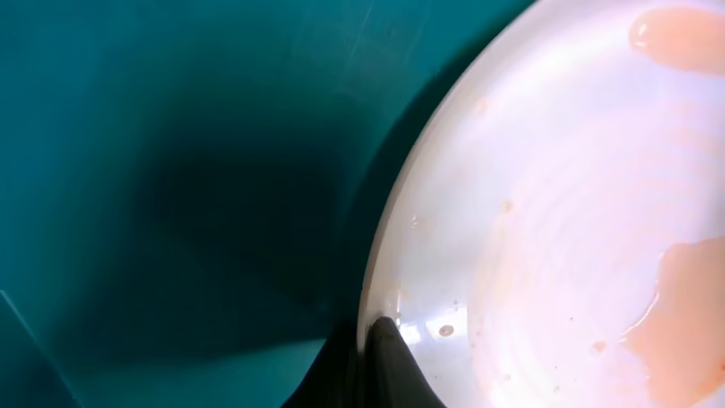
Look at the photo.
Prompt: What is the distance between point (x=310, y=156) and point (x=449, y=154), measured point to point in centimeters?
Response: 3.5 cm

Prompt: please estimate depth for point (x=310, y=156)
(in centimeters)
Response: 9.3 cm

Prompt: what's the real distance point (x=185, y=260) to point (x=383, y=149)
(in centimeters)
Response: 5.8 cm

